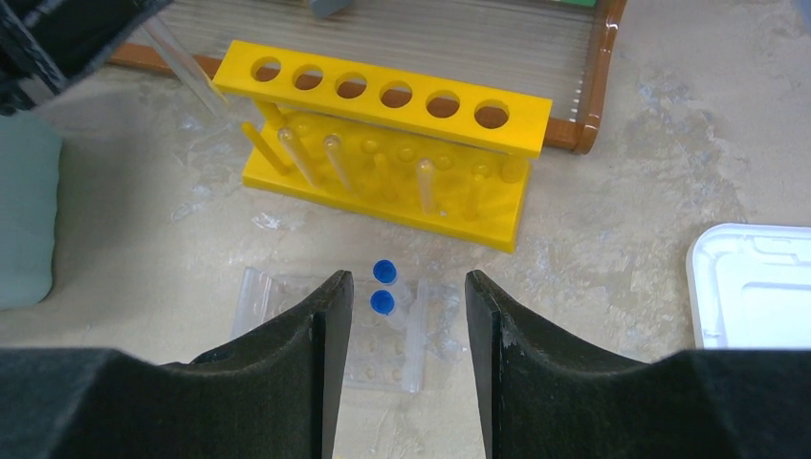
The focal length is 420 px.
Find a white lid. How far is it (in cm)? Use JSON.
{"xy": [747, 258], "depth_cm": 29.5}
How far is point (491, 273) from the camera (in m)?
0.319
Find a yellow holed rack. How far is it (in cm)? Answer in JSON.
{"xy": [404, 147], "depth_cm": 34.3}
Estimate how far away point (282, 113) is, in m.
0.361
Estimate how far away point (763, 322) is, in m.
0.287
